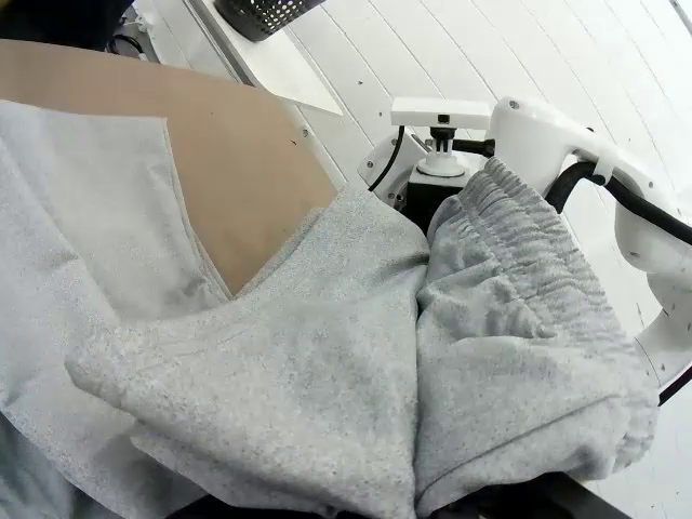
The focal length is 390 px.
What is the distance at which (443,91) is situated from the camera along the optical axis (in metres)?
1.561

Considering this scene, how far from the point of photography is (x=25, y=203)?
212mm

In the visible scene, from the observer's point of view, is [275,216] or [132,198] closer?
[132,198]

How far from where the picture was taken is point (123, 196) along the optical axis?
11.99 inches

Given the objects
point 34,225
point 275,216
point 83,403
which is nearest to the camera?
point 83,403

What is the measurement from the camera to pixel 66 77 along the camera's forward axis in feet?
0.958

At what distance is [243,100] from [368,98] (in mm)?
1130

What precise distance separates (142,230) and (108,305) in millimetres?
86

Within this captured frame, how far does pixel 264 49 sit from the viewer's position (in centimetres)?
92.5

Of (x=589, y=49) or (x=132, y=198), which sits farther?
(x=589, y=49)

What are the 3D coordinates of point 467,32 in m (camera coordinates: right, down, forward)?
(0.544, -1.032, 1.471)

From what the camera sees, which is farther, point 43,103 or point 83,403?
point 43,103

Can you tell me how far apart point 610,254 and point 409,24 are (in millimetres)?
1387

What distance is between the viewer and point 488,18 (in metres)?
1.433

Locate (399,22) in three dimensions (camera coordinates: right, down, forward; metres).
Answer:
(0.241, -1.086, 1.508)

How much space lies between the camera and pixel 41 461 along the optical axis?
0.470 feet

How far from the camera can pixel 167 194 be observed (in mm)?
357

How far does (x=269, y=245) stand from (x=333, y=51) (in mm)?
1469

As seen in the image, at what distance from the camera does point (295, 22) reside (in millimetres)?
1586

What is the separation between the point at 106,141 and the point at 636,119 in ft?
6.614

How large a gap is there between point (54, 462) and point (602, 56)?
2.106m

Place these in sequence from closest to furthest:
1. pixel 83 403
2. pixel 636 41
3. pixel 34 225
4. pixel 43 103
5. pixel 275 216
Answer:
pixel 83 403
pixel 34 225
pixel 43 103
pixel 275 216
pixel 636 41

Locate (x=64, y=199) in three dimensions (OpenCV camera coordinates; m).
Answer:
(-0.219, -0.051, 0.246)
